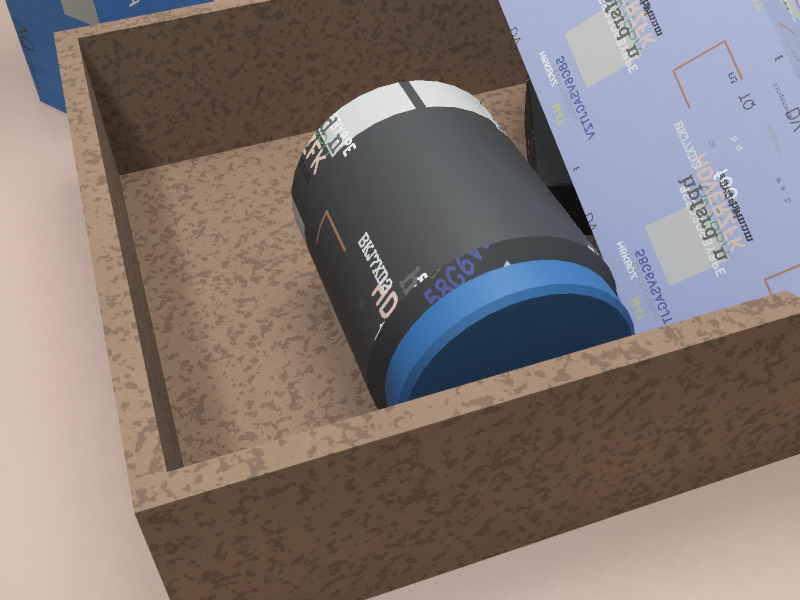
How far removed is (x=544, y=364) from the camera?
0.263m

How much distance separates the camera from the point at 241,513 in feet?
0.813

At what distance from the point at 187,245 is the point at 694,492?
23.2cm

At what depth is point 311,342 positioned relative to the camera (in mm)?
373

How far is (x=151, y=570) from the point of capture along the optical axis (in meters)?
0.307

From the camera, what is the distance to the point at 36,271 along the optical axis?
41.6 cm

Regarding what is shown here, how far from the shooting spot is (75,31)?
1.359 feet

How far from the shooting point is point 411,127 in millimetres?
324

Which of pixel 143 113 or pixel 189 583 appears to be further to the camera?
pixel 143 113

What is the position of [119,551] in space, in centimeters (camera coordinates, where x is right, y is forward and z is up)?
(-9.1, 31.3, -8.2)

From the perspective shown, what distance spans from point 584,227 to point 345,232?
0.135m

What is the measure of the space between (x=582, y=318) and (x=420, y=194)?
0.207 feet

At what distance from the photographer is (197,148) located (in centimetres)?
46.4

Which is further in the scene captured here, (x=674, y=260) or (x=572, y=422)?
(x=674, y=260)

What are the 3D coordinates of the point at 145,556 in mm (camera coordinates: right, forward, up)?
(-82, 311, -83)

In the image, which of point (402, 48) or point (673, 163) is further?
point (402, 48)

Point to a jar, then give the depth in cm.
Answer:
[444,245], 28.3 cm

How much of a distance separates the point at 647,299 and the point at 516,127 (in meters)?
0.190
